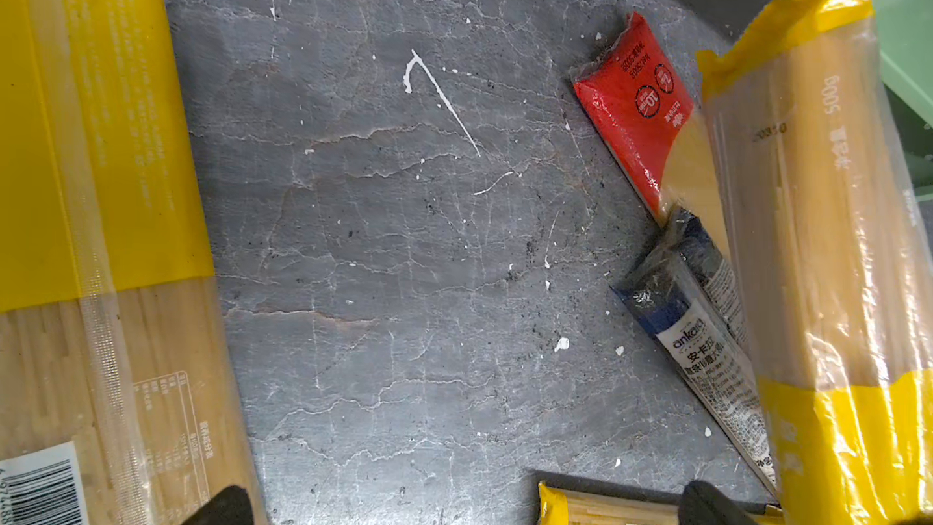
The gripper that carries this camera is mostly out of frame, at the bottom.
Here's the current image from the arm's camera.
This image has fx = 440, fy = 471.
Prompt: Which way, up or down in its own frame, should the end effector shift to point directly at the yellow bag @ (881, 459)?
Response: Down

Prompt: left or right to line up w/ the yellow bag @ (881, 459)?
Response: right

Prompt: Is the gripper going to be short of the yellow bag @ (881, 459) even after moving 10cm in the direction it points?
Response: No

